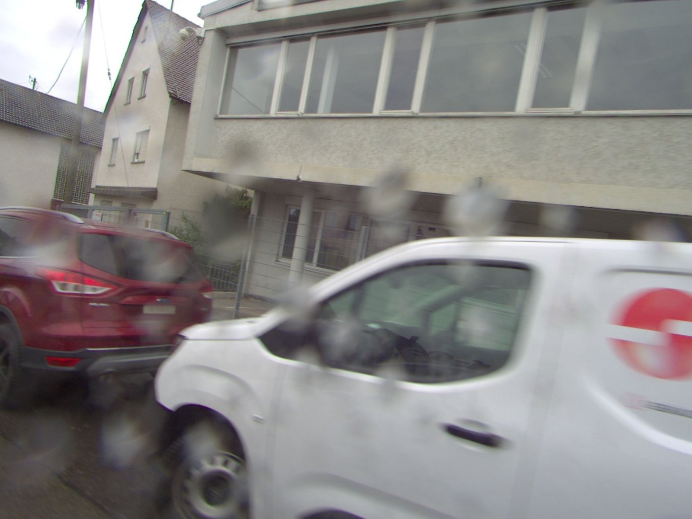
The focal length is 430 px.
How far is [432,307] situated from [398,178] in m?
6.50

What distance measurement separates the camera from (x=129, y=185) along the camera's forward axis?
755 inches

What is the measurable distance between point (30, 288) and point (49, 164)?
99.4 ft

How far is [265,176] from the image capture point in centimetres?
976

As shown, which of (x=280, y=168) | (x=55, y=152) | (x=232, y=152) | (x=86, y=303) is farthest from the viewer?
(x=55, y=152)

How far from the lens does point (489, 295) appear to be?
1.62 metres

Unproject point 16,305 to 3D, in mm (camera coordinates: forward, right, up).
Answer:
(3544, -2680, -364)

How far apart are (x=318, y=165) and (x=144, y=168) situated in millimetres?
11508

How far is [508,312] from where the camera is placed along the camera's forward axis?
1.58 meters

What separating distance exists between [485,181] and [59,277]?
607cm

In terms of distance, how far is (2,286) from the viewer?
12.4 feet

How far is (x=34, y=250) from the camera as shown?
3.49 metres

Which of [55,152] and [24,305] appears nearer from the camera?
[24,305]

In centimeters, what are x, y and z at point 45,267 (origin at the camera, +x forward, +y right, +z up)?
(362, -250, -7)

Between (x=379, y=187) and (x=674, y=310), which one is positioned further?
(x=379, y=187)

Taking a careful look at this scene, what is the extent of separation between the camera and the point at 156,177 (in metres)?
16.7

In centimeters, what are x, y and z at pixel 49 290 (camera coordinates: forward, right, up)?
(347, -236, -24)

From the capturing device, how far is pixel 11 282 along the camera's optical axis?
373 cm

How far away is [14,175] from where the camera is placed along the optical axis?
89.0 feet

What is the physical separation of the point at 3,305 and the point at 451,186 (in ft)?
20.6

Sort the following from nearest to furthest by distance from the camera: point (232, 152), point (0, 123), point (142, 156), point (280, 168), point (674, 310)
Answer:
point (674, 310) → point (280, 168) → point (232, 152) → point (142, 156) → point (0, 123)

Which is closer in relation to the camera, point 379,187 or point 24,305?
point 24,305

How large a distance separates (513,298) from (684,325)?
1.70 feet
